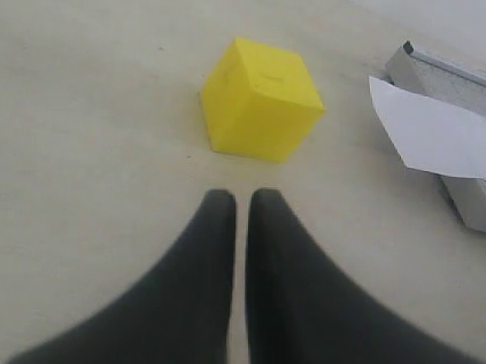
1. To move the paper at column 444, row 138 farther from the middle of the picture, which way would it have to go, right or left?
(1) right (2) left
1
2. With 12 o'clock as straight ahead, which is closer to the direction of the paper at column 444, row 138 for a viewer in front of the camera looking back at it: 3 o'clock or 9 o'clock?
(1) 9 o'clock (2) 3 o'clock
1
